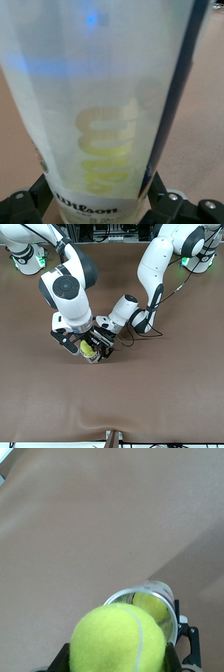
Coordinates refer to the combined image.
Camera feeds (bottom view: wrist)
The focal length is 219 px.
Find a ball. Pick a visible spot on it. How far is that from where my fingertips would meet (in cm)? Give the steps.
Where the fingertips would meet: pixel (118, 651), depth ≈ 16.4 cm
Ball: pixel (118, 653), depth ≈ 12.3 cm
Ahead = object depth − fingertip depth = 12.3 − 16.4 = -4.1 cm
Right of the fingertips ≈ 0.3 cm
Down from the fingertips ≈ -1.4 cm
Total distance = √(ahead² + right² + down²) = √((-4.1)² + 0.3² + (-1.4)²) = 4.3 cm
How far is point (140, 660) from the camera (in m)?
0.12
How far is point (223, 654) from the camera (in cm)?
39.9
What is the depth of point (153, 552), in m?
0.41
